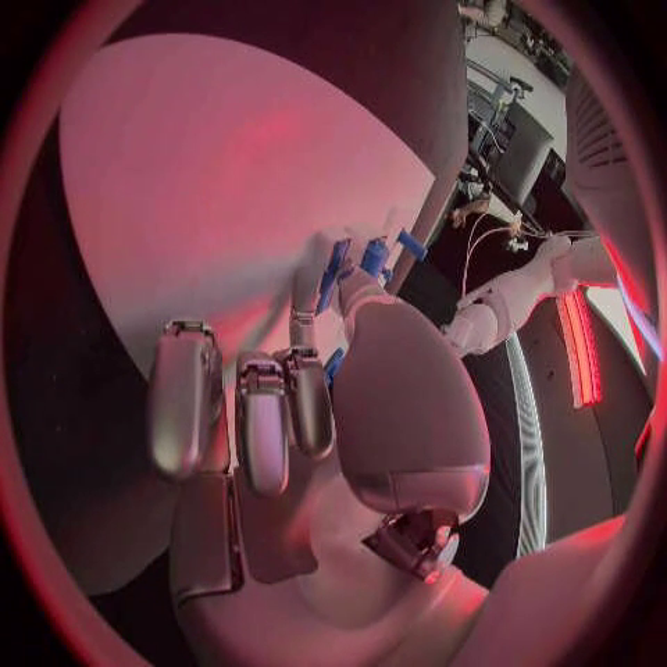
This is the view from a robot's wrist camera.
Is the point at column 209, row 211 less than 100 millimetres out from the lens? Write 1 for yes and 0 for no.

1

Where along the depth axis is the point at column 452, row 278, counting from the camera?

Approximately 2137 millimetres.

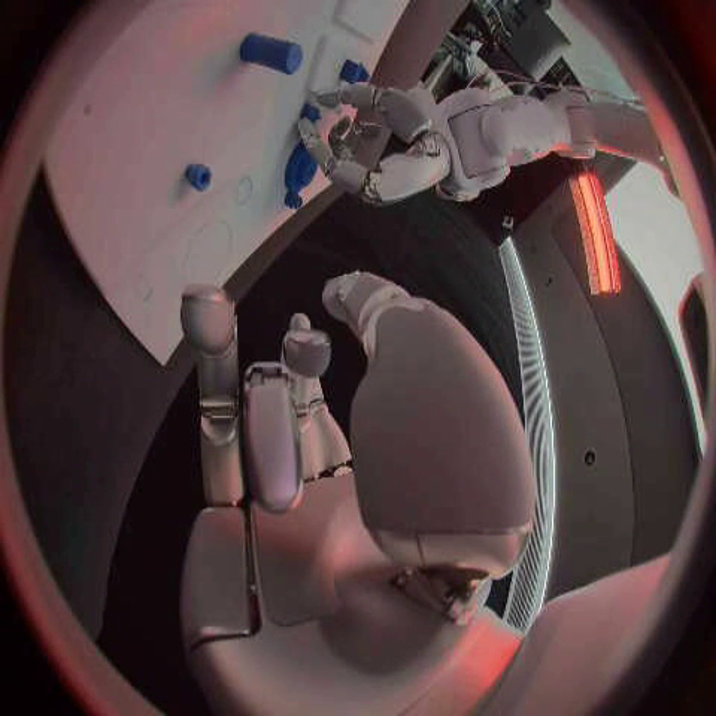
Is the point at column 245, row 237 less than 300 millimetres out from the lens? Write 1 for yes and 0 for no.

1

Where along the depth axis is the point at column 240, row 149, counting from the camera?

Approximately 120 millimetres.

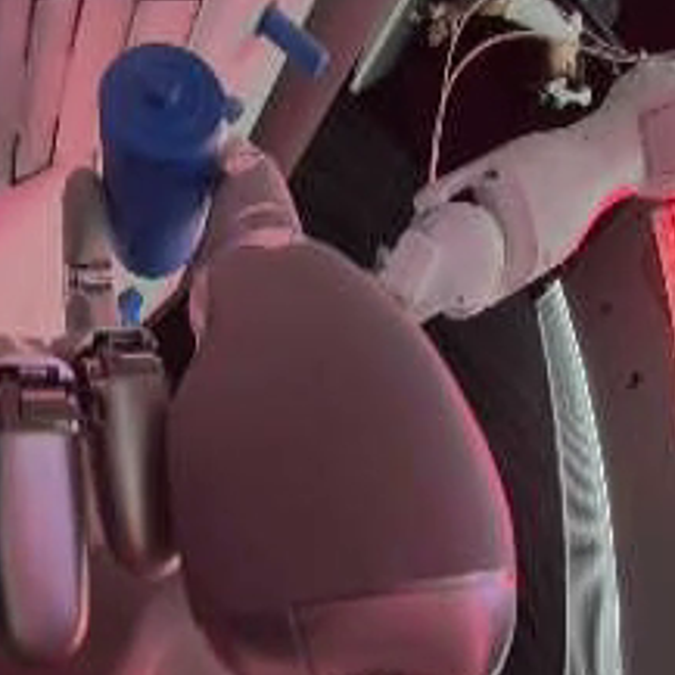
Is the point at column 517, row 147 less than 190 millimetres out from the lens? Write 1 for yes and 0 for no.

0

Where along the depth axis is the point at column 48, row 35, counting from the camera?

Approximately 80 millimetres.

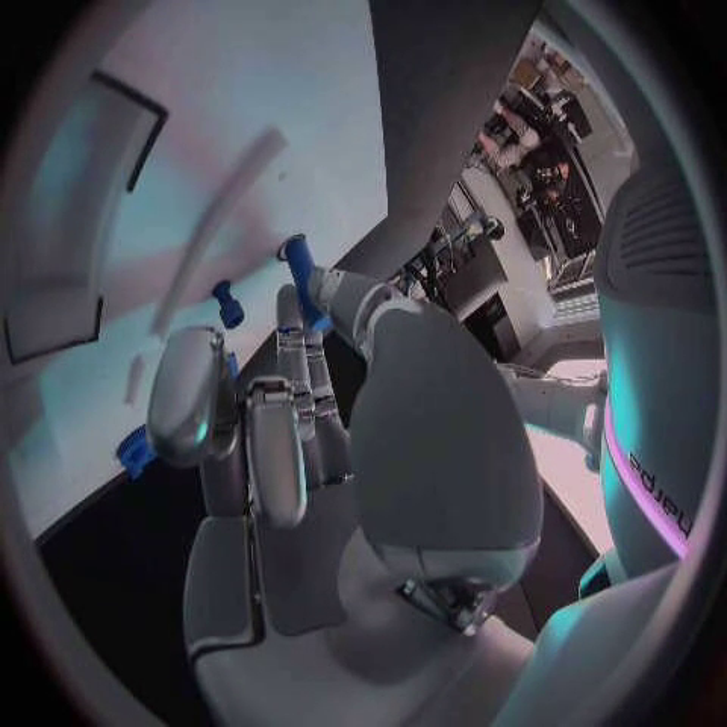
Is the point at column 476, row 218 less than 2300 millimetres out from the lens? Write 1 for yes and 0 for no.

1

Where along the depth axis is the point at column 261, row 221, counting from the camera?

Approximately 90 millimetres.

